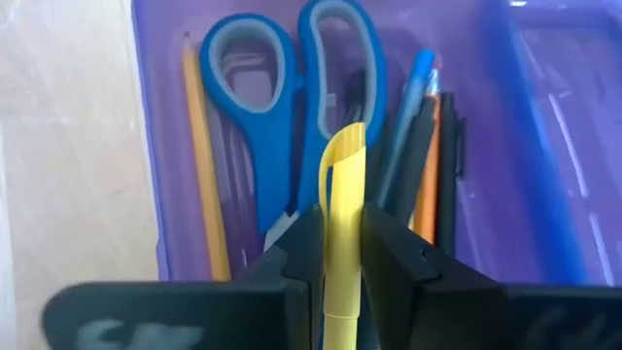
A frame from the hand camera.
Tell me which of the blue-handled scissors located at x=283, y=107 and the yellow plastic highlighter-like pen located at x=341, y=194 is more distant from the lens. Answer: blue-handled scissors
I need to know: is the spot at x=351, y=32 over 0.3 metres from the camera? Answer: nope
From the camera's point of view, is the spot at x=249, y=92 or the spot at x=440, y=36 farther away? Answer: spot at x=440, y=36
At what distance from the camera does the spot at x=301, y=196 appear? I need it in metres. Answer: 0.118
